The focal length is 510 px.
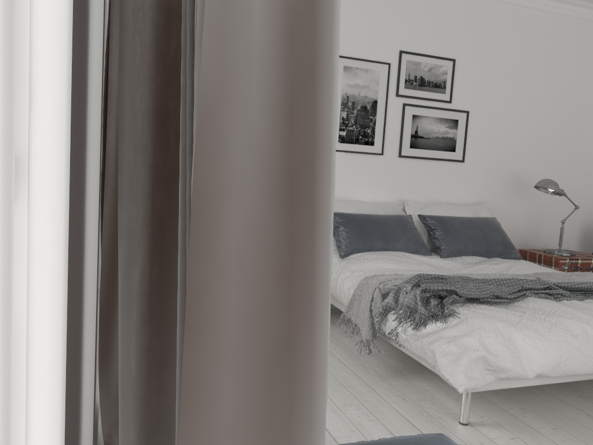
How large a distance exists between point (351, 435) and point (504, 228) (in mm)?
3541

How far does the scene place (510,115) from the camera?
5.07 meters

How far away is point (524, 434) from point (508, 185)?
322 cm

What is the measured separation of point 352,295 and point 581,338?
4.19 ft

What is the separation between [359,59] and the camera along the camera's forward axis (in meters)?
4.44

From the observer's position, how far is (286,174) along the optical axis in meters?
0.30

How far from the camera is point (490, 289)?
287 centimetres

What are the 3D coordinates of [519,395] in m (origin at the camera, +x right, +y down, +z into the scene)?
(1.26, 0.98, 2.91)

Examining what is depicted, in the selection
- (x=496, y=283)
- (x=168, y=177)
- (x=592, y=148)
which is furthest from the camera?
(x=592, y=148)

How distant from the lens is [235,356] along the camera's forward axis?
28cm

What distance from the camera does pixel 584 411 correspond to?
275 centimetres

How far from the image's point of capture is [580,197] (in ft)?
18.1

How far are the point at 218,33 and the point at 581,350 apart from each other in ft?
9.09

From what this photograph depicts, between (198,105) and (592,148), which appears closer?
(198,105)

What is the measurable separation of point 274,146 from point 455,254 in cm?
413

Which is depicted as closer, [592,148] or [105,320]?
[105,320]

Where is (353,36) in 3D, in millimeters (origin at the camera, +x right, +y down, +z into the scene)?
(491, -1601, 4416)

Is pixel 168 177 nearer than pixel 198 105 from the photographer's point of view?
No

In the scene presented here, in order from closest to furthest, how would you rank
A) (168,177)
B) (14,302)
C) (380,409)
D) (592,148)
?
(14,302), (168,177), (380,409), (592,148)

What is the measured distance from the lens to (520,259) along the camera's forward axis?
14.6 ft

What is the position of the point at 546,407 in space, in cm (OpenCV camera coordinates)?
(135, 100, 277)

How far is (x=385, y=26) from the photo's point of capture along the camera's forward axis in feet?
14.8

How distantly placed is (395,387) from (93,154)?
241 cm
